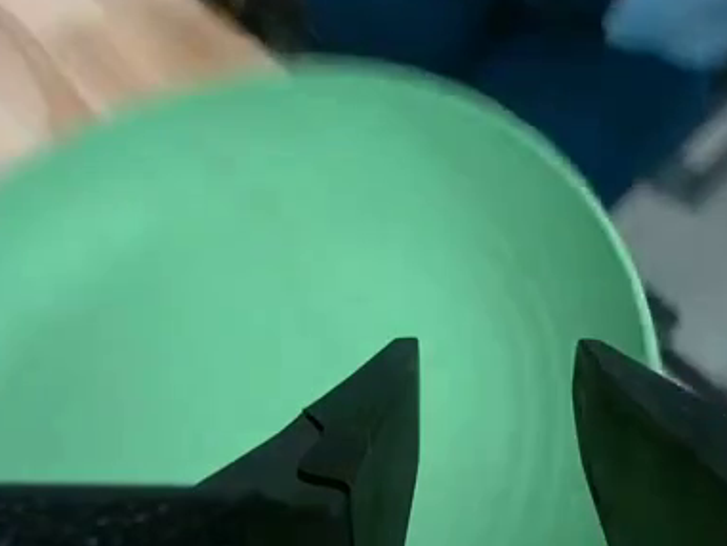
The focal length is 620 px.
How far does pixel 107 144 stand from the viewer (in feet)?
0.882

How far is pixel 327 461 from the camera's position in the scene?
0.065 metres

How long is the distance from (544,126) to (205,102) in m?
0.344

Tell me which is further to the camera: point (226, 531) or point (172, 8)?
point (172, 8)

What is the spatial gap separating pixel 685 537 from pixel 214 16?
404 mm

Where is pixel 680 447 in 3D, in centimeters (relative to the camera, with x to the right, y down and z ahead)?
(3.5, 1.9, 6.4)

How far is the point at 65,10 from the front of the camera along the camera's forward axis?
378mm

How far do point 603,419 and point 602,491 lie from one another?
11mm

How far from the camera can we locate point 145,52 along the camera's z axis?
37.2 cm

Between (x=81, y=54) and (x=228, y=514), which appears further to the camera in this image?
(x=81, y=54)

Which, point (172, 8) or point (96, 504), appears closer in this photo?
point (96, 504)

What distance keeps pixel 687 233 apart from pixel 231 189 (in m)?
1.219

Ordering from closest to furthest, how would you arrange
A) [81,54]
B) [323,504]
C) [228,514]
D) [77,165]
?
1. [228,514]
2. [323,504]
3. [77,165]
4. [81,54]

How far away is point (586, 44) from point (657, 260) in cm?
75.0

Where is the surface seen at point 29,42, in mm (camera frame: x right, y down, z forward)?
(-186, -129, 361)

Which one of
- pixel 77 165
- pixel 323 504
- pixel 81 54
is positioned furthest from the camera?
pixel 81 54

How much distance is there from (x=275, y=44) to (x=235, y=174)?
0.481ft

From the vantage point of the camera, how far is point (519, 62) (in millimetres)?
556

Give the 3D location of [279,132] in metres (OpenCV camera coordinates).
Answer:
(-0.035, -0.060, 0.267)

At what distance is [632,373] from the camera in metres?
0.086

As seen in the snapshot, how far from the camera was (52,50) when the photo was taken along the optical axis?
361 mm

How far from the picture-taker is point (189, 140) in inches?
10.72

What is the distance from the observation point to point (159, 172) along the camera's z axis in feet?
0.896
